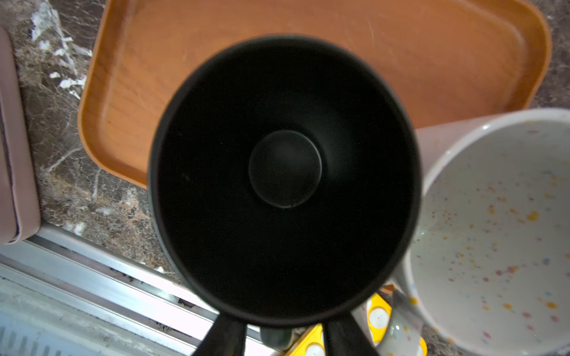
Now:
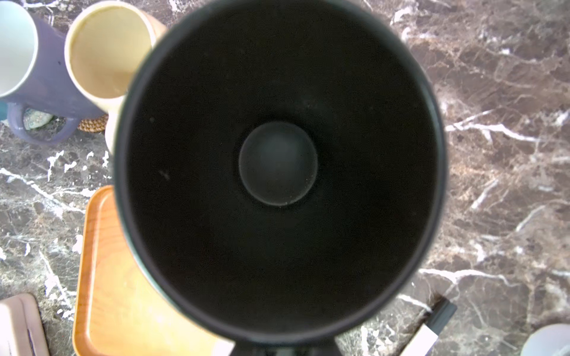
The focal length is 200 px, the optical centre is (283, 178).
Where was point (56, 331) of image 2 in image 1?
[43, 106]
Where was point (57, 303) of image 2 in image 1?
[50, 59]
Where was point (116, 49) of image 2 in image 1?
out of view
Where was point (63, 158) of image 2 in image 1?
out of view
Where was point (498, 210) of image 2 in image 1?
out of view
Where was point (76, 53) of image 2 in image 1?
out of view
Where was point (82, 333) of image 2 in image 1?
[93, 116]
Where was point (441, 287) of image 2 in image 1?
out of view
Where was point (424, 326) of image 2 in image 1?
out of view
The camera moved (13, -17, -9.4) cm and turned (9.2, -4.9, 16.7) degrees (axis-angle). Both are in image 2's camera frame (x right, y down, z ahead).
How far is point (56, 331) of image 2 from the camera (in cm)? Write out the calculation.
In image 1: (43, 106)
Lens distortion: small, but non-square pixels can throw off triangulation
Depth by eye ≈ 27.8 cm
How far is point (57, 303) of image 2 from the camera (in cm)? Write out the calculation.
In image 1: (50, 59)
Lens distortion: small, but non-square pixels can throw off triangulation
Depth by eye ≈ 27.9 cm
